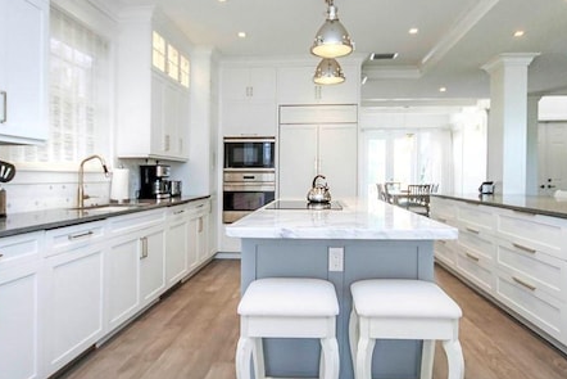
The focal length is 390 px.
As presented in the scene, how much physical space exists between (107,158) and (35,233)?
75.8 inches

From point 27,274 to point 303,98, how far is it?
412cm

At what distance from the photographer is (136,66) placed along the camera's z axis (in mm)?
3854

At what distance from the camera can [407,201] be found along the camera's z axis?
700 centimetres

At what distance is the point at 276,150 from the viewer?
5.39 metres

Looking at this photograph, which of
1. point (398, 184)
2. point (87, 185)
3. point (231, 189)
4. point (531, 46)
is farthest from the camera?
point (398, 184)

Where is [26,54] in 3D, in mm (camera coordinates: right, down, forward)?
(-1424, -746, 2213)

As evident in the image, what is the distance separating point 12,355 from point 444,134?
10.2m

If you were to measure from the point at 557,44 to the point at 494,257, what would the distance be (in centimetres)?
255

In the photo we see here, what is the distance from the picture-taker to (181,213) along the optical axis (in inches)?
158

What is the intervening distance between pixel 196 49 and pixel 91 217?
3301 millimetres

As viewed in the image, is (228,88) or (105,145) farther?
(228,88)

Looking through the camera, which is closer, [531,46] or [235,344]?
[235,344]

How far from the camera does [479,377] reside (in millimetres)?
2214

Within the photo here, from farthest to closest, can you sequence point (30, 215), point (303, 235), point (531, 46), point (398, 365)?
point (531, 46) → point (30, 215) → point (398, 365) → point (303, 235)

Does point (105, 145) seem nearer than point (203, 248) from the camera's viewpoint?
Yes

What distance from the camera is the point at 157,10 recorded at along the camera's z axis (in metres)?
3.87

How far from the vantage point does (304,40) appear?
470cm

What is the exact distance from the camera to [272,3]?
3706 millimetres

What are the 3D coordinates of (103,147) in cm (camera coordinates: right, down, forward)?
(-168, -39, 370)

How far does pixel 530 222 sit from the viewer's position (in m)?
2.83

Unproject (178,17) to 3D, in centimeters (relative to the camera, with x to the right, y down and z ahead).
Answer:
(-109, -180, 413)

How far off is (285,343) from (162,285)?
1.95 m
